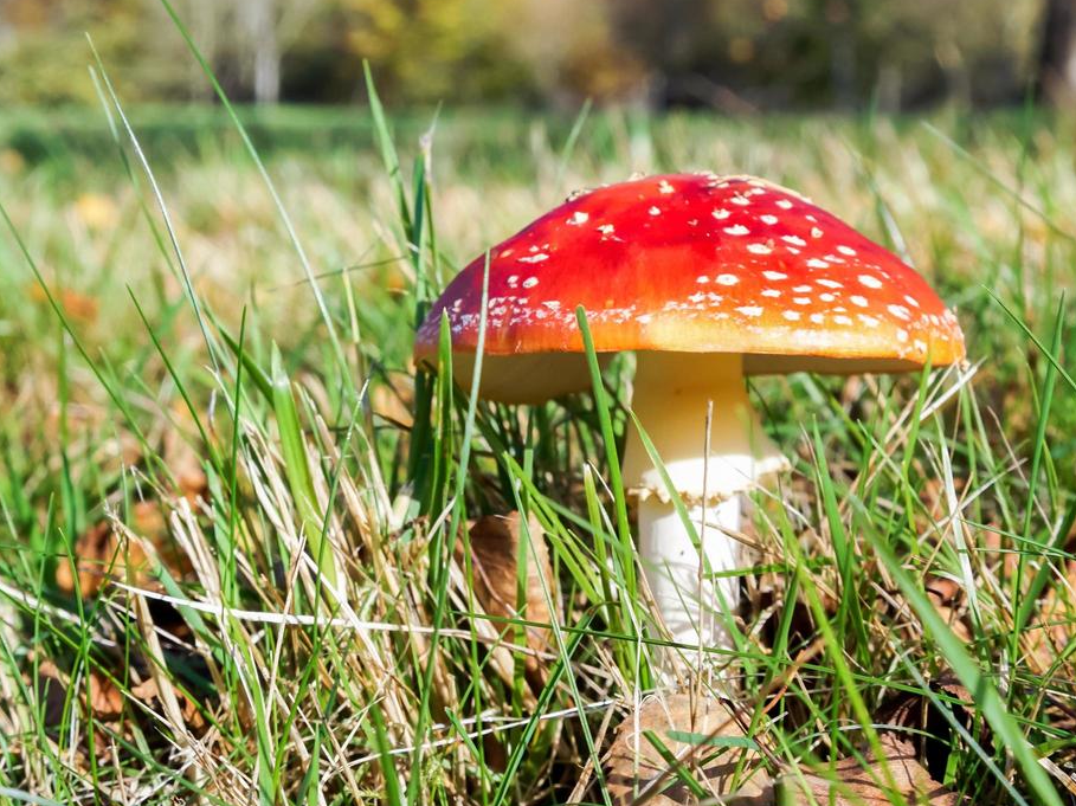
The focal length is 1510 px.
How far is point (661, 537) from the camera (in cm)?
34.3
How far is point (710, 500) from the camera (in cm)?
34.2
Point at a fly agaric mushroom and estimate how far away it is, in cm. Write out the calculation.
Pixel: (689, 347)
Edge pixels: (417, 347), (960, 341)
Size in pixels = √((960 - 417)² + (347 - 341)²) = 543 px
Real size ≈ 11.8 cm
Depth = focal length · real size / size in pixels = 1510 · 11.8 / 543 = 32.8 cm
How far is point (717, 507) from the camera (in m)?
0.343
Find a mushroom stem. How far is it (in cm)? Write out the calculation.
Pixel: (693, 488)
Edge pixels: (689, 355), (696, 662)
Size in pixels = √((696 - 689)² + (662 - 355)²) = 307 px
Real size ≈ 6.9 cm
Depth = focal length · real size / size in pixels = 1510 · 6.9 / 307 = 33.9 cm
